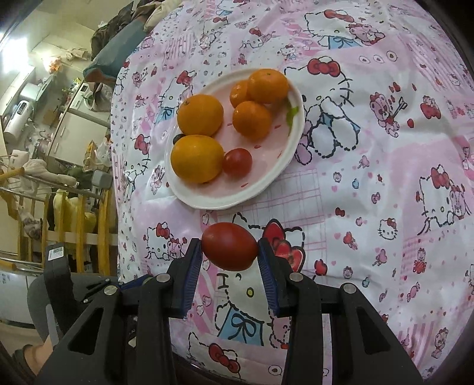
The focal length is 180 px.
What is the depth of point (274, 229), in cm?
16.8
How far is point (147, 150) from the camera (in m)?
0.309
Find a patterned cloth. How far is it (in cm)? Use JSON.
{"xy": [371, 206], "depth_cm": 11.6}
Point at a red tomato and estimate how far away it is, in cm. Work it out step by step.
Location: (237, 160)
Endpoints: (233, 177), (241, 148)
Apparent size = sqrt((241 - 233)**2 + (177 - 148)**2) = 30 px
Actual size ~ 3.2 cm
Distance = focal length * actual size / apparent size = 180 * 3.2 / 30 = 19.2 cm
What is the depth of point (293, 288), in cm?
7.1
